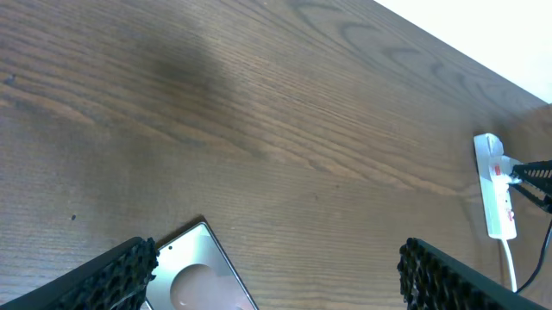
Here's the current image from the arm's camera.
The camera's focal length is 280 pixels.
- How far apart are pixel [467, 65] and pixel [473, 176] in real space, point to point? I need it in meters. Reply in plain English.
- A string stretched from pixel [467, 65] to pixel [473, 176] would measure 0.271 meters.
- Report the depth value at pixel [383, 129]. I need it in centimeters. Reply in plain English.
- The range from the camera to pixel [383, 129] is 45.2 centimeters.
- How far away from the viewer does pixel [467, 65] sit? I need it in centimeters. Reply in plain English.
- The distance between the lens and pixel [467, 65] is 64.3 centimeters.
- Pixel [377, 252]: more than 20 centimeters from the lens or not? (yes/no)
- yes
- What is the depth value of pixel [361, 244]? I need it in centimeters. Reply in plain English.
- The camera sees pixel [361, 244] at a depth of 37.8 centimeters.
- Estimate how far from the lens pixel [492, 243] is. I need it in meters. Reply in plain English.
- Pixel [492, 243] is at a depth of 0.527 meters.
